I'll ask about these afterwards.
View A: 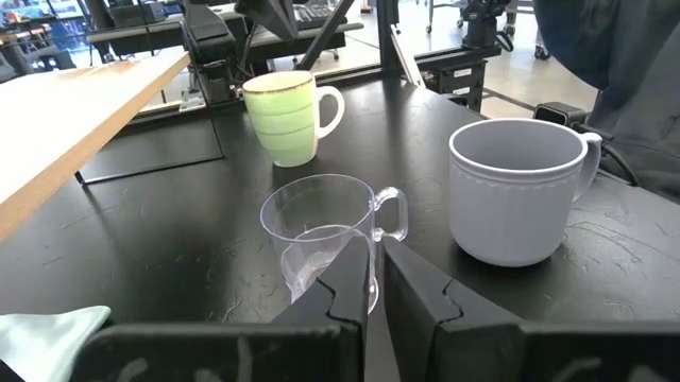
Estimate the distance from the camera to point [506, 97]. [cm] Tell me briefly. Close to 276.5 cm.
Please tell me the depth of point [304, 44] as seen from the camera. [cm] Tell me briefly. Maybe 111.5 cm.
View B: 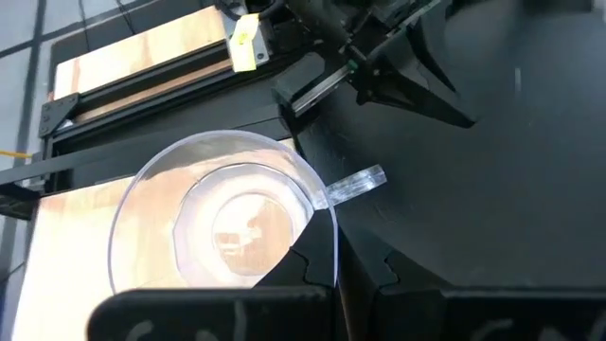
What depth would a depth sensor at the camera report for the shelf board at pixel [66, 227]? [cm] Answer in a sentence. I'd say 21.5 cm.
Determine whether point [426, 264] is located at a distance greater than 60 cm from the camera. no
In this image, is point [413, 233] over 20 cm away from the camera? yes
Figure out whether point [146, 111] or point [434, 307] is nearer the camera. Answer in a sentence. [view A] The nearer one is point [434, 307].
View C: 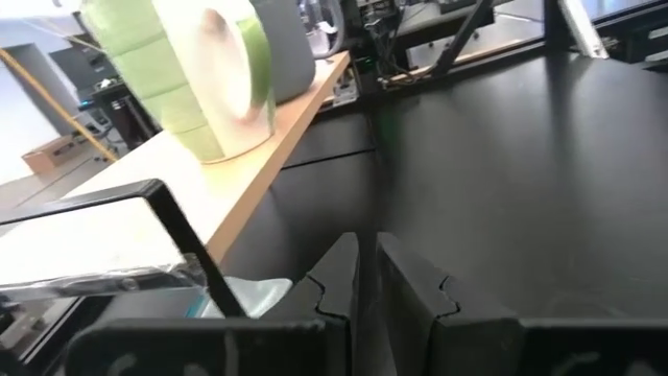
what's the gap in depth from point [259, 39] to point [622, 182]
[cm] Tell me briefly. 13.1 cm more distance.
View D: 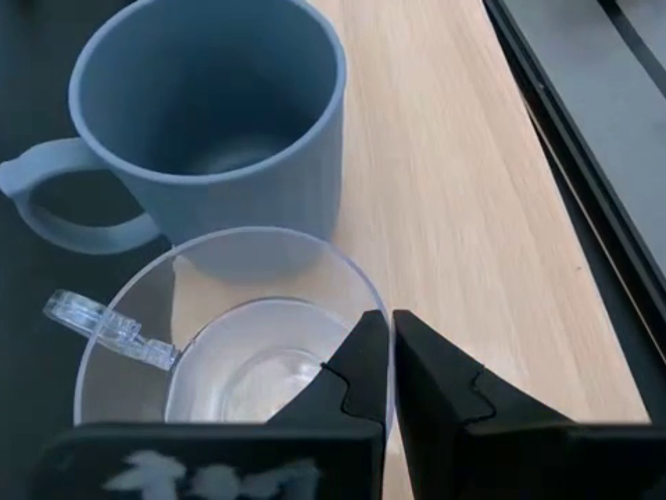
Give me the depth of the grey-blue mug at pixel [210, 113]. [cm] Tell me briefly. Roughly 20.0 cm.
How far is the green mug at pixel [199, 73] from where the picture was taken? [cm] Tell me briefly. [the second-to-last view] Close to 16.8 cm.
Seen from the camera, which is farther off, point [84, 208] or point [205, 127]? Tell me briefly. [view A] Point [205, 127], by depth.
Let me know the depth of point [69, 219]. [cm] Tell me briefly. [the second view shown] 21.7 cm.
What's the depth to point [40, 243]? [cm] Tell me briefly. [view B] Somewhere near 21.4 cm.
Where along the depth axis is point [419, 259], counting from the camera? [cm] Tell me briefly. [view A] About 8.7 cm.
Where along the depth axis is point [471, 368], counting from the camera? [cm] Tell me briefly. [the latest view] Depth: 7.2 cm.
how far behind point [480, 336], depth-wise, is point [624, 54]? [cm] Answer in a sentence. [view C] My estimate is 58.5 cm.
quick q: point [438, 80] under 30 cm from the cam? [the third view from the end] yes
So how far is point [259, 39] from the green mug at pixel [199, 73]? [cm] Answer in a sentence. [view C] My estimate is 3.6 cm.
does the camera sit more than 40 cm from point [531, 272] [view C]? no
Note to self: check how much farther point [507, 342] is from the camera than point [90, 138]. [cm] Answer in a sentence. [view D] Point [507, 342] sits 6.8 cm further back.
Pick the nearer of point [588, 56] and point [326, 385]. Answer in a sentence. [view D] That would be point [326, 385].
